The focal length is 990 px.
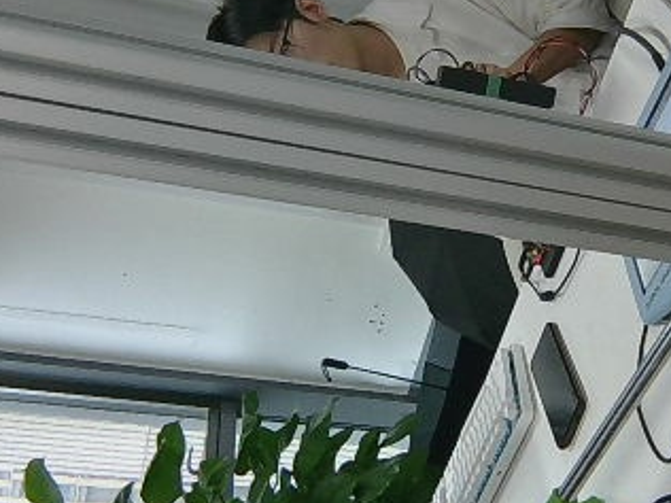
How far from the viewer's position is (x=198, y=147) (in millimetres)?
442

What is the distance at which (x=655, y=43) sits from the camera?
3.501ft

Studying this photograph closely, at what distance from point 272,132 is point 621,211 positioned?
6.82 inches

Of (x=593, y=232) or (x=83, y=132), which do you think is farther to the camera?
(x=593, y=232)

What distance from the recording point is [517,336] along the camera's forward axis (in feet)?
4.436

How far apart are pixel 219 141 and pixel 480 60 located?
111.6 cm

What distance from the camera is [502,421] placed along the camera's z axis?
1.270 meters

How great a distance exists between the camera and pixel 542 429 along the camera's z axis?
1.226 metres

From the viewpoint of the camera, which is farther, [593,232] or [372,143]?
[593,232]

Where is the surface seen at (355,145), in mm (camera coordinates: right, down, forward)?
(9, -48, 447)

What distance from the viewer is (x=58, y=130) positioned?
1.445 feet

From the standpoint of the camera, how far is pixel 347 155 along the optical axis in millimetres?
449

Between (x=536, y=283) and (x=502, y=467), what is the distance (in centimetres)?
25.0

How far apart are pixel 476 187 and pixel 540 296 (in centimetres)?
84.1

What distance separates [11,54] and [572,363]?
0.875 meters

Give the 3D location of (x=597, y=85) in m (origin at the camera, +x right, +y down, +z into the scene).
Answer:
(0.328, -0.208, 1.205)

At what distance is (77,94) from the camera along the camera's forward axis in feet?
1.396

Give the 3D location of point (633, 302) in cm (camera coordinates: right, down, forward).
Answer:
(31.7, 5.5, 102.8)

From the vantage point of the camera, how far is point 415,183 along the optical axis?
0.459 m

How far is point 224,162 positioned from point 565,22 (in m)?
1.085
